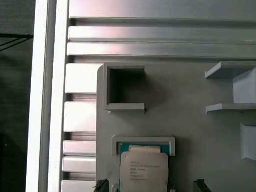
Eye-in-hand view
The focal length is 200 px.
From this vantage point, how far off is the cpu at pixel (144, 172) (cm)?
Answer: Estimated at 17.2 centimeters.
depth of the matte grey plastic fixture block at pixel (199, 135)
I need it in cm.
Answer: It's 18.6 centimeters away.
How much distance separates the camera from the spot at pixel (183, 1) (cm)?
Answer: Maybe 20.8 centimeters.
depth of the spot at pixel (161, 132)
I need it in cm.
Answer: Close to 18.9 centimeters.
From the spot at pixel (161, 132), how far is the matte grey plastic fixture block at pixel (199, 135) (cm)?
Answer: Best guess: 3.7 centimeters.
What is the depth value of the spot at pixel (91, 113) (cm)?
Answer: That's 20.4 centimeters.
